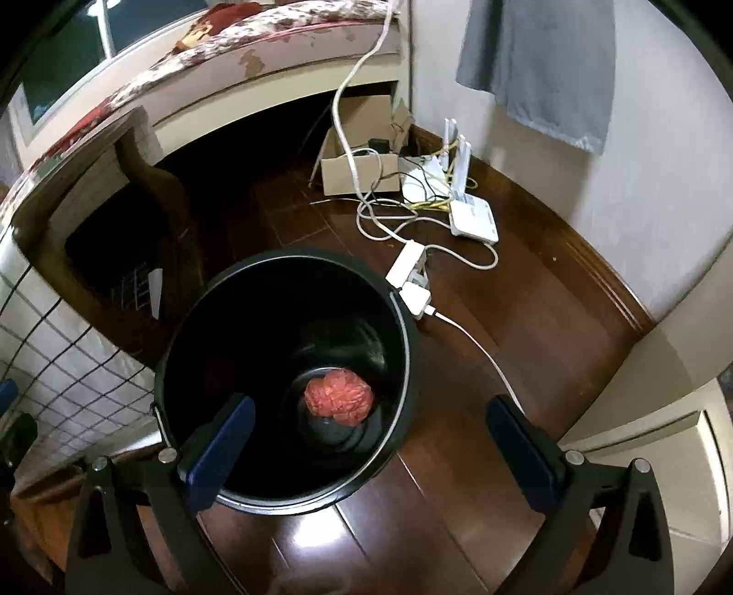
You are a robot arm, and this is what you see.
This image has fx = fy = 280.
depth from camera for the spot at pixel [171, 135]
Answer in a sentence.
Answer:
The range from the camera to the spot at pixel [171, 135] is 455 mm.
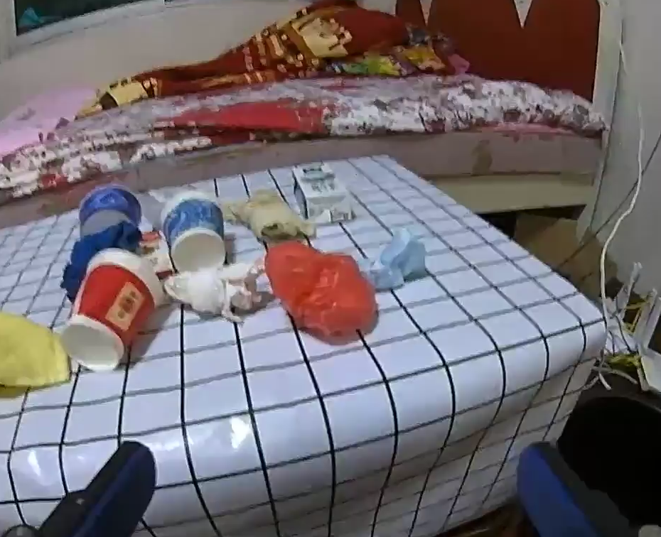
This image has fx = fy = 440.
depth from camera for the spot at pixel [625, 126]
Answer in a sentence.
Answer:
The range from the camera to the spot at pixel [625, 126] is 952 mm.
